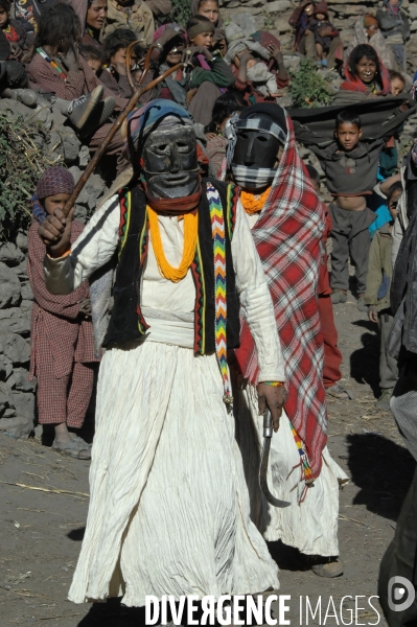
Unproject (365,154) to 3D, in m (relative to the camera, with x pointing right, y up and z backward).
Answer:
(1.74, 1.77, -12.21)

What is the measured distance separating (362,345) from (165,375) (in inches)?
273

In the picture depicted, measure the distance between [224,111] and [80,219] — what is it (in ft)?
5.41

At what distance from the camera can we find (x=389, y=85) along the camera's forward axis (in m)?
15.2

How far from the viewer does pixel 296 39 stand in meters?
17.5

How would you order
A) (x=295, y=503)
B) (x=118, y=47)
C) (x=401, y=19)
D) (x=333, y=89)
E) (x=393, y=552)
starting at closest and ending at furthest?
(x=393, y=552) → (x=295, y=503) → (x=118, y=47) → (x=333, y=89) → (x=401, y=19)

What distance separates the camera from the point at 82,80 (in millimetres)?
8891

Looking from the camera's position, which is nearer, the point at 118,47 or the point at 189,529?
the point at 189,529

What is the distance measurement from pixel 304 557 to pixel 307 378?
3.27ft

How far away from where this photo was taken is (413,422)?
18.1 feet

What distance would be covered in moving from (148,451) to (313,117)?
369 inches

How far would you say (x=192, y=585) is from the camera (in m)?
4.40

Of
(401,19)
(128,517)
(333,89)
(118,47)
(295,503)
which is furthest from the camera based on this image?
(401,19)

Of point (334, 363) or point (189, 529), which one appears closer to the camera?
point (189, 529)

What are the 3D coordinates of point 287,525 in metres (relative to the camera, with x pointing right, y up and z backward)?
(0.41, -1.10, -5.70)

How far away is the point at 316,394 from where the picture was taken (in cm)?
576

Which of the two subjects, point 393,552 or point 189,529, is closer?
point 393,552

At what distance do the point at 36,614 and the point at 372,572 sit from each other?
74.0 inches

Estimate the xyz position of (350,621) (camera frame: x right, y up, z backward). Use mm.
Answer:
(668, -1448, -5176)

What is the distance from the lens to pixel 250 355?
5328 millimetres

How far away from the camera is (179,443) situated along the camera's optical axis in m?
4.47

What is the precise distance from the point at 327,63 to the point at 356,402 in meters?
8.43

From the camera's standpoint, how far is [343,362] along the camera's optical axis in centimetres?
1080
